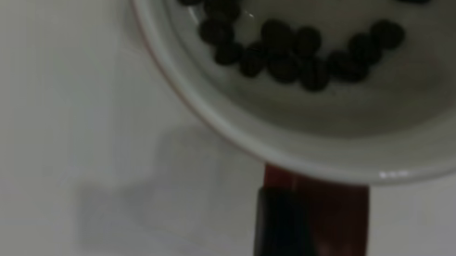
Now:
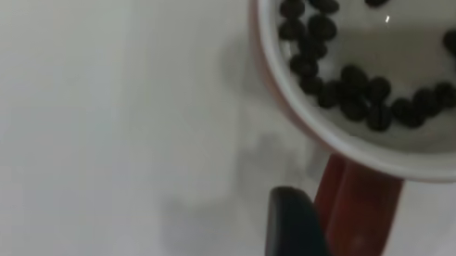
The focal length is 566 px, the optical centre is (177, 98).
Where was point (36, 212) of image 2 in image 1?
out of view
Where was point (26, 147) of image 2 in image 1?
out of view
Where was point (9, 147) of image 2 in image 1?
out of view
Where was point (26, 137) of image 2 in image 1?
out of view
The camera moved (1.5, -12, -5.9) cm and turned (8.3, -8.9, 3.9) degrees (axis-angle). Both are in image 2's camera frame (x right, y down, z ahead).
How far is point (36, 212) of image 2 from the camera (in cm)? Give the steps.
Same point in image 1: out of view, so can't triangulate
Depth by eye ≈ 26.8 cm
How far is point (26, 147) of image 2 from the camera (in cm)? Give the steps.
Same point in image 1: out of view, so can't triangulate
Depth by eye ≈ 26.7 cm
